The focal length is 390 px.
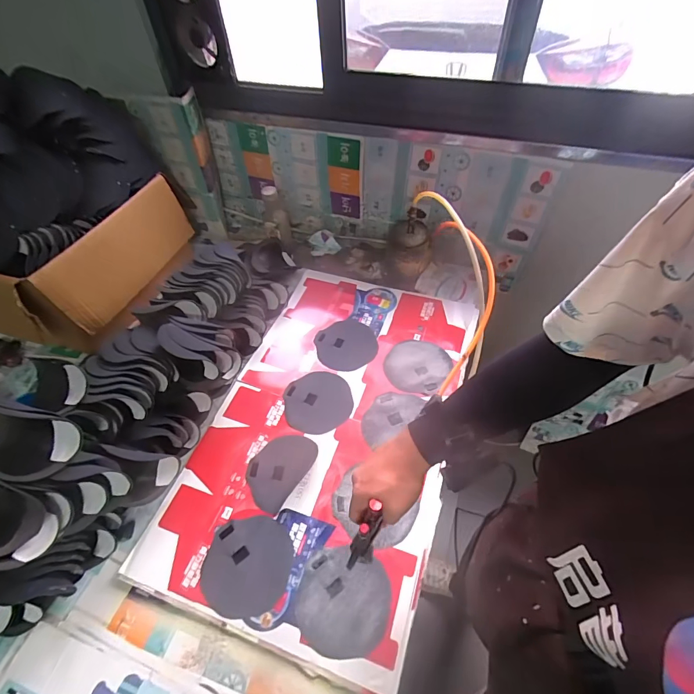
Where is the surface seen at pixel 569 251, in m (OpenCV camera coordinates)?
(0.591, -0.253, 1.022)

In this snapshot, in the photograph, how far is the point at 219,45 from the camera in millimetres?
953

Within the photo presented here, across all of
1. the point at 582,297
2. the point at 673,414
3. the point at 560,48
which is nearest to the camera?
the point at 673,414

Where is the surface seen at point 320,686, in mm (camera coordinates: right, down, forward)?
(-38, 493, 561)

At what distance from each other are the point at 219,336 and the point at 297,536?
40.3cm

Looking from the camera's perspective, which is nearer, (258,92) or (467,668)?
(258,92)

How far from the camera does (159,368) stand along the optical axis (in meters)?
0.708

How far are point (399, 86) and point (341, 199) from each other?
327 millimetres

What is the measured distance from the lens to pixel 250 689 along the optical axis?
559mm

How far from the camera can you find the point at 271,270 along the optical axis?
41.25 inches

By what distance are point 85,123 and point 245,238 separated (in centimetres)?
51.9

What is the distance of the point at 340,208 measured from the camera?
1156 millimetres

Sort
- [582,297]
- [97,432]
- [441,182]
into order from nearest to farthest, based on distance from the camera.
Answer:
[582,297] → [97,432] → [441,182]

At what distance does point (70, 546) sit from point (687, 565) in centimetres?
76.8

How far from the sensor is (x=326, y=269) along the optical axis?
3.722ft

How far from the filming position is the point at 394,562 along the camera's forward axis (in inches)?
25.11

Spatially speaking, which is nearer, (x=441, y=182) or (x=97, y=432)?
(x=97, y=432)

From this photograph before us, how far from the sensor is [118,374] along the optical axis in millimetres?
679

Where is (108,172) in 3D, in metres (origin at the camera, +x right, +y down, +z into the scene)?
(-0.547, -0.399, 0.885)

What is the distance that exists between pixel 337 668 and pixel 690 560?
20.53 inches

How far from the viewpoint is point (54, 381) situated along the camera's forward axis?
0.619 metres

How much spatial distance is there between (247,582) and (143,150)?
1.085 meters

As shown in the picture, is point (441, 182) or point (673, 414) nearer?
point (673, 414)
